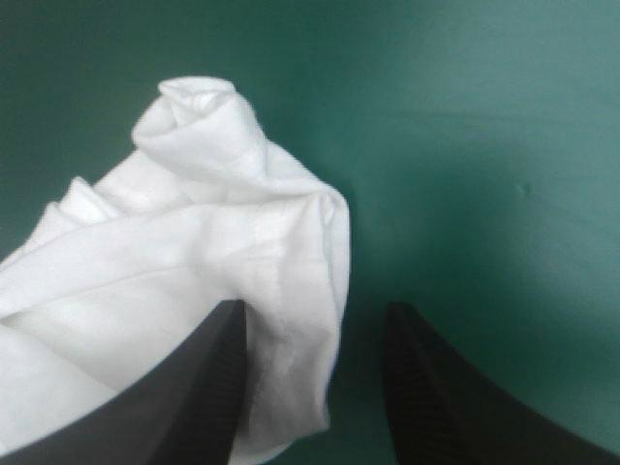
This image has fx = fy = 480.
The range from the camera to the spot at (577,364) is 11 centimetres.
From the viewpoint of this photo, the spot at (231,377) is 10 centimetres away.
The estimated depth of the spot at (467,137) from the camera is 12 centimetres.
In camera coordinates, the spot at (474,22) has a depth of 12 centimetres.
